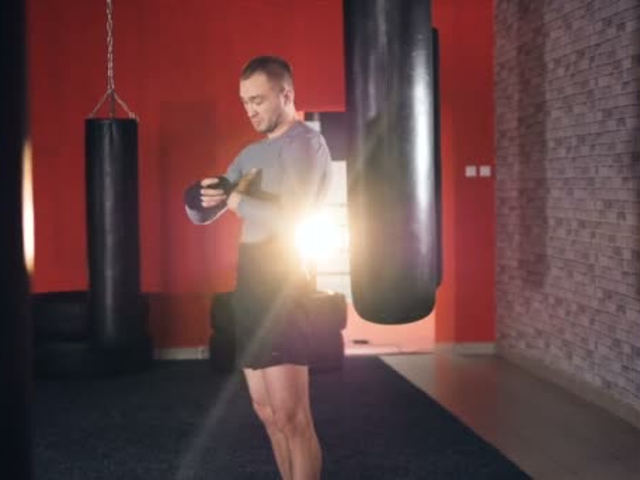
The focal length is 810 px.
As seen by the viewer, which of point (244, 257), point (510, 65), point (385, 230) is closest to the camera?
point (385, 230)

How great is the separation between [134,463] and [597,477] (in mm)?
1966

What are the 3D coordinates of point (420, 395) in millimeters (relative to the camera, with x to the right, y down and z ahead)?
(595, 920, 4849)

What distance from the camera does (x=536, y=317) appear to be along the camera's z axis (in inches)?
216

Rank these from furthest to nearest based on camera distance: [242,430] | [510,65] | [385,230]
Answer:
[510,65] > [242,430] > [385,230]

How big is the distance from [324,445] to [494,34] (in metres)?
3.65

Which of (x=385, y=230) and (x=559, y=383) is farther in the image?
(x=559, y=383)

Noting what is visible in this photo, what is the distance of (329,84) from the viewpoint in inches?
240

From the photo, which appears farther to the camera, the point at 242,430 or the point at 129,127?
the point at 129,127

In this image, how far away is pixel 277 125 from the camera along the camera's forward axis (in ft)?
7.83

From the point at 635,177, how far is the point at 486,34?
233 centimetres

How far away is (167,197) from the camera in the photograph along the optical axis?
6.01 meters

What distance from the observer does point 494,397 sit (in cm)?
485

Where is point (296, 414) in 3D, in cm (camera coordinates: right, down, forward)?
(-7, 52, 240)

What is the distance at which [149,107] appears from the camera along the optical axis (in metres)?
5.96

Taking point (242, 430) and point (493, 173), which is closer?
point (242, 430)

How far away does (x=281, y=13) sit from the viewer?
6.04 meters

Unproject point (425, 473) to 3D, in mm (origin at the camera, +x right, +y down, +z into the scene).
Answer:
(439, 969, 3388)

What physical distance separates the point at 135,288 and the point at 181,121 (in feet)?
5.05

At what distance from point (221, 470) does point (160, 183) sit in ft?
9.86

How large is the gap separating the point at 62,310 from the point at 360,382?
2.01 m

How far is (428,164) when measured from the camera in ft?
6.44

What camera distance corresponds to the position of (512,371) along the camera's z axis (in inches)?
222
